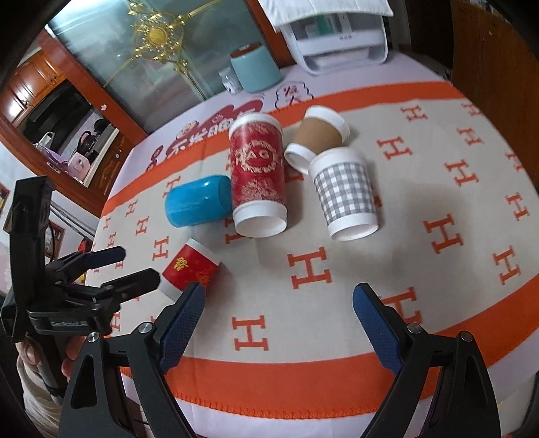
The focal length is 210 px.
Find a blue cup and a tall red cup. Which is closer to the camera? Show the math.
Blue cup: pixel (197, 202), depth ≈ 28.0 cm
Tall red cup: pixel (258, 178), depth ≈ 23.5 cm
Comparison: 23.5 < 28.0
Answer: tall red cup
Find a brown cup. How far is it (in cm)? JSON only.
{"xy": [317, 136], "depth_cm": 24.9}
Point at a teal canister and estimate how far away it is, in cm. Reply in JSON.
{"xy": [256, 67], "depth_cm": 40.8}
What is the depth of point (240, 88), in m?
0.518
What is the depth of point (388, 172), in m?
0.252
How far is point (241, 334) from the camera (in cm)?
23.3
